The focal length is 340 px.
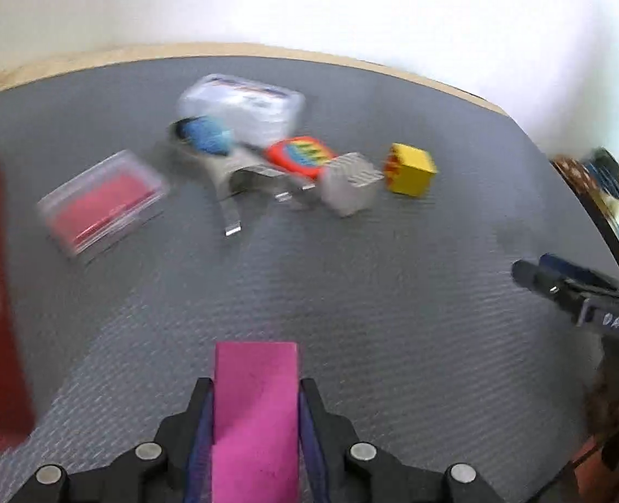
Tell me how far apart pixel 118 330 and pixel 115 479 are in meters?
0.104

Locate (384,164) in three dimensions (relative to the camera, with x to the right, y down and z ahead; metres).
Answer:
(0.067, -0.077, 0.286)

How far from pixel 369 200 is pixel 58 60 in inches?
17.27

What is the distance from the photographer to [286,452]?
0.094 meters

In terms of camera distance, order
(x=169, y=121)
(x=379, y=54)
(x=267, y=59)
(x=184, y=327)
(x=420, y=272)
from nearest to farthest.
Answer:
1. (x=184, y=327)
2. (x=420, y=272)
3. (x=169, y=121)
4. (x=267, y=59)
5. (x=379, y=54)

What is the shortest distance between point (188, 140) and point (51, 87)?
232 millimetres

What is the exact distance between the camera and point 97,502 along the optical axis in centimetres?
4.8

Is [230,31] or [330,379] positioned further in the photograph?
[230,31]

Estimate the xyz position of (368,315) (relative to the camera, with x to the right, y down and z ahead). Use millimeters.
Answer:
(34, 36, 187)

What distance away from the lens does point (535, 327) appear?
0.740ft

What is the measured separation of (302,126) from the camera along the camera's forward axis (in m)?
0.289

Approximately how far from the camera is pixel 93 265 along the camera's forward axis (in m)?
0.158

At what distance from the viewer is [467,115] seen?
45.5 centimetres

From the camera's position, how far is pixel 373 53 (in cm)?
47.6

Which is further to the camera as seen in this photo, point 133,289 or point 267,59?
point 267,59

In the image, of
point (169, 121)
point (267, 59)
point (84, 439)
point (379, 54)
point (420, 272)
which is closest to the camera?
point (84, 439)

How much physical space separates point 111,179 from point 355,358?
177mm

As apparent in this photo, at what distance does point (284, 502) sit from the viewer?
0.281ft

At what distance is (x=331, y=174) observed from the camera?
22.0cm

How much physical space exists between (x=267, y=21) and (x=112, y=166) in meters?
0.354

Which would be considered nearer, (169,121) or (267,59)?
(169,121)

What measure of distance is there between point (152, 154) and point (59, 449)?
0.204m

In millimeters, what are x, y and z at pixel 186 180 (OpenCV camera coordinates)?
(-81, -50, 214)
